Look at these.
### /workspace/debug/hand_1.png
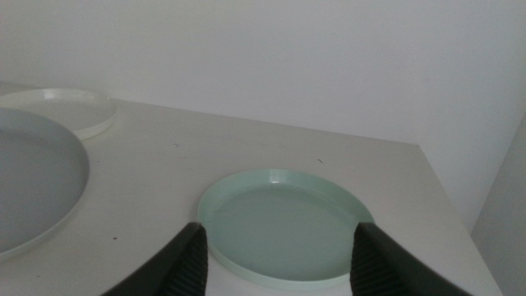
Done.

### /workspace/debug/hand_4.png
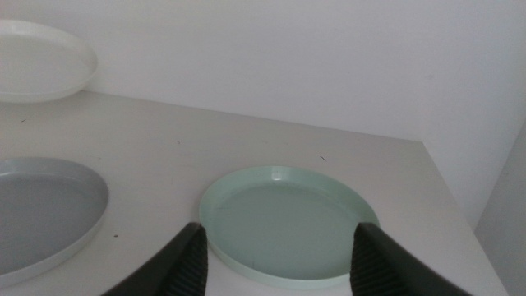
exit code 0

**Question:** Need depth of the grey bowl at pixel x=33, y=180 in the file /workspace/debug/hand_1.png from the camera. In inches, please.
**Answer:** 16.5 inches from the camera.

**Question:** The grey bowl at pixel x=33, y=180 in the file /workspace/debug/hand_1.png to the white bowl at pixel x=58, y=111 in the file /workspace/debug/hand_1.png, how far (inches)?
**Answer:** I get 7.4 inches.

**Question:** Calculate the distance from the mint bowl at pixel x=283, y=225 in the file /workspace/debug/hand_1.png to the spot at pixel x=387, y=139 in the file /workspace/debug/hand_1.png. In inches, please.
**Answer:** About 12.7 inches apart.

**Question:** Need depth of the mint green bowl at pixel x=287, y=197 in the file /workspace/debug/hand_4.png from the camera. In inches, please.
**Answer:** About 17.7 inches.

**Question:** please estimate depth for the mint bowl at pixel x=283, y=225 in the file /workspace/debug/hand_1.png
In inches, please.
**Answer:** Roughly 16.1 inches from the viewpoint.

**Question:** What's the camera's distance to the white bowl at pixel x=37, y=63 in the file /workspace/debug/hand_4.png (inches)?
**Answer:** Depth: 24.8 inches.

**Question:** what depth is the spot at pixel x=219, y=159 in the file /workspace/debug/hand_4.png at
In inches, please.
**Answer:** Roughly 20.0 inches from the viewpoint.

